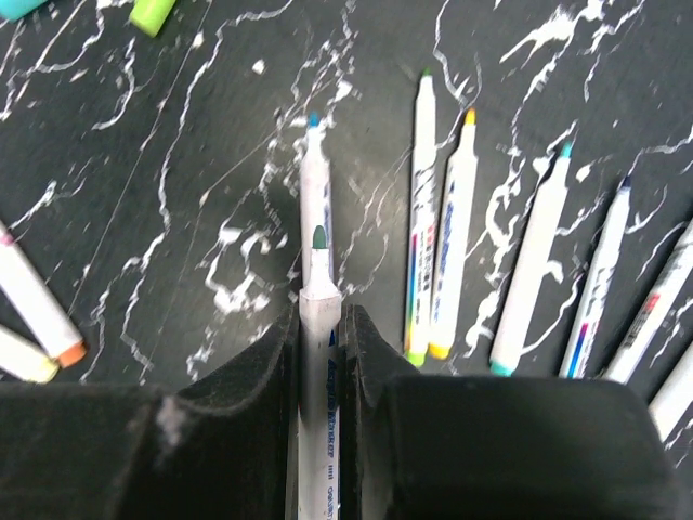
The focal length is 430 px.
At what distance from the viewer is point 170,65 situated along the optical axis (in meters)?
0.177

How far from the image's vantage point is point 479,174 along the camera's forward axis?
19.5 cm

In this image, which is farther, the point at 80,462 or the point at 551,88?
the point at 551,88

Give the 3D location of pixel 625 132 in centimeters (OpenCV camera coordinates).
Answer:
(13.0, -6.1, 19.6)

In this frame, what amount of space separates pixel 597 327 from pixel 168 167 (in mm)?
219

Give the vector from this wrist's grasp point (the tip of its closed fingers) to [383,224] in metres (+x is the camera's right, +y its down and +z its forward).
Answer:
(0.025, -0.035, 0.047)

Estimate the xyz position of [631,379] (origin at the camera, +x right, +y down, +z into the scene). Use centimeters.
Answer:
(14.9, 6.0, 22.0)

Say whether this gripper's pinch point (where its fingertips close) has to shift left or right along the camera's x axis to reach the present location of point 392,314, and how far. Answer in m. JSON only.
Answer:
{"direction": "right", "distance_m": 0.030}

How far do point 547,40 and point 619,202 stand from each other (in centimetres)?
8.0

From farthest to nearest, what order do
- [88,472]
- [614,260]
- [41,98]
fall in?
[614,260] → [41,98] → [88,472]

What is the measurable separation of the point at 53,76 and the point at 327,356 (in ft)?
0.540

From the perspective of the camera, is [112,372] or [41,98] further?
[112,372]

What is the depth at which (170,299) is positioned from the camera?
0.642ft

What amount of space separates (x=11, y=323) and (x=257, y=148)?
0.138 metres

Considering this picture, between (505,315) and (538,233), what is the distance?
4.2 centimetres

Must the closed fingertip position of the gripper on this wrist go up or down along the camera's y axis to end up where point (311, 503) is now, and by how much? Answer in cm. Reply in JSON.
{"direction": "down", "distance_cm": 6.0}

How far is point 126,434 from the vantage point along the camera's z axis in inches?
1.26

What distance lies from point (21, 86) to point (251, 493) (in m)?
0.197

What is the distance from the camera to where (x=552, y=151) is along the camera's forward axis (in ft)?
0.641

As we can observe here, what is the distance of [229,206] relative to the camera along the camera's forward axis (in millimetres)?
190

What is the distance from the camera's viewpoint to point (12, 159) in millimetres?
180

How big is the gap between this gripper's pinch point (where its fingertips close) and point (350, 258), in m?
0.053

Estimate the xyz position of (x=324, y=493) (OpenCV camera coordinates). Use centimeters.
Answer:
(-0.7, 7.2, 13.4)

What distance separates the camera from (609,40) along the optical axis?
0.617 feet

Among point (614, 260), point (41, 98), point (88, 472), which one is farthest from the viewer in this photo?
point (614, 260)

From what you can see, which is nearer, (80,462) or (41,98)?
(80,462)

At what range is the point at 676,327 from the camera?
0.216m
